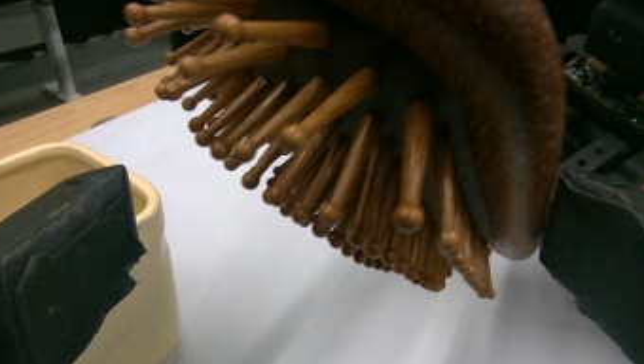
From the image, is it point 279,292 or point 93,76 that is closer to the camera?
point 279,292

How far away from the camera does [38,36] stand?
1523mm

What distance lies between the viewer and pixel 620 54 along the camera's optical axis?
0.565 feet

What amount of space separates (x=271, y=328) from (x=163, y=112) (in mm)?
292

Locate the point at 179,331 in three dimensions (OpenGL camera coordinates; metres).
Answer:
(-0.080, -0.083, -0.224)

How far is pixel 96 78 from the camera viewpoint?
1867mm

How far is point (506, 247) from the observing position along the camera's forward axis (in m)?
0.10

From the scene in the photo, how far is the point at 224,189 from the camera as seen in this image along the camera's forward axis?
14.12 inches

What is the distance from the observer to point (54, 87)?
167.7 centimetres

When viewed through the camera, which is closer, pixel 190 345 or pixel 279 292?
pixel 190 345

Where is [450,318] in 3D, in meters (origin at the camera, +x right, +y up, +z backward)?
(0.087, -0.093, -0.280)

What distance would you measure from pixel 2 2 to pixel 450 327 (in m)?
2.00

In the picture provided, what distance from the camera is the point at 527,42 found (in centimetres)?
6.4

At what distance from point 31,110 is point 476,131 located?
1925mm

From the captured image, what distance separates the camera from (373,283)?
0.29m

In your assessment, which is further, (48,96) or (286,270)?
(48,96)

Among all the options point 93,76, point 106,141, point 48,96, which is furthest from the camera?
point 93,76

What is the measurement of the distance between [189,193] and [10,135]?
221mm

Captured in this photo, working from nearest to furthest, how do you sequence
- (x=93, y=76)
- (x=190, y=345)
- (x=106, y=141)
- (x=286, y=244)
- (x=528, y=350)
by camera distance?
(x=190, y=345)
(x=528, y=350)
(x=286, y=244)
(x=106, y=141)
(x=93, y=76)

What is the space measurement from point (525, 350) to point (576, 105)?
0.539 ft

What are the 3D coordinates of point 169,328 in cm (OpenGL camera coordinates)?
(-8.1, -7.8, -21.2)

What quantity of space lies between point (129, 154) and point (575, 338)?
390 millimetres

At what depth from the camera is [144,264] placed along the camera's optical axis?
17.3 centimetres
